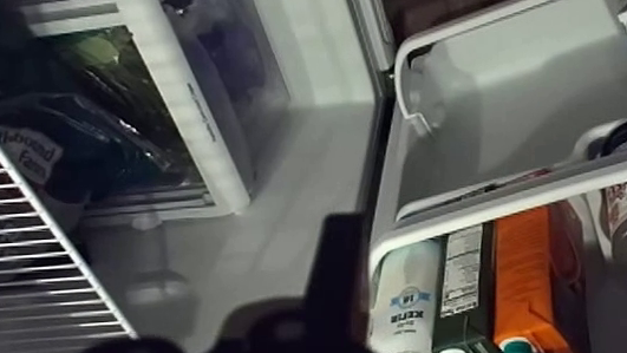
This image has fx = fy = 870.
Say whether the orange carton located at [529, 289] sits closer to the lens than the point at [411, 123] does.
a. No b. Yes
b

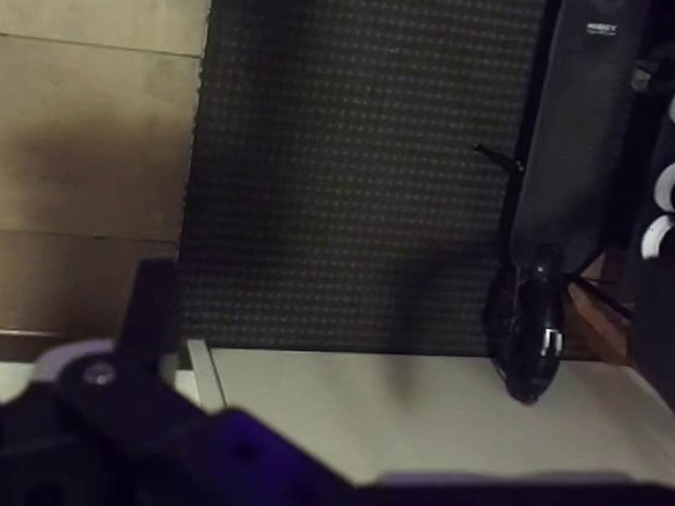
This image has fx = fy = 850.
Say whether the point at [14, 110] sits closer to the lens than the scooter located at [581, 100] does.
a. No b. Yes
b

